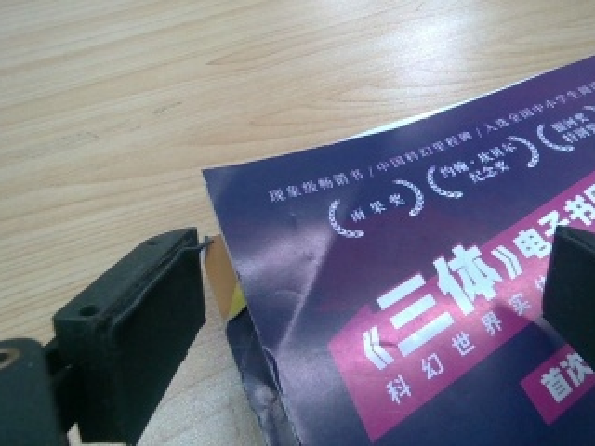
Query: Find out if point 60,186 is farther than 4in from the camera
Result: yes
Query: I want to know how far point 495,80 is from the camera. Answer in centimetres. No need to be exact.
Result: 20cm
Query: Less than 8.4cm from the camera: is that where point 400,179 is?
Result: no
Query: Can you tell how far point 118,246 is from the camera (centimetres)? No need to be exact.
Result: 16cm
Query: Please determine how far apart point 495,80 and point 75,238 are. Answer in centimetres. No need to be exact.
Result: 21cm
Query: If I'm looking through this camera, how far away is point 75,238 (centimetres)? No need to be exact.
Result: 17cm
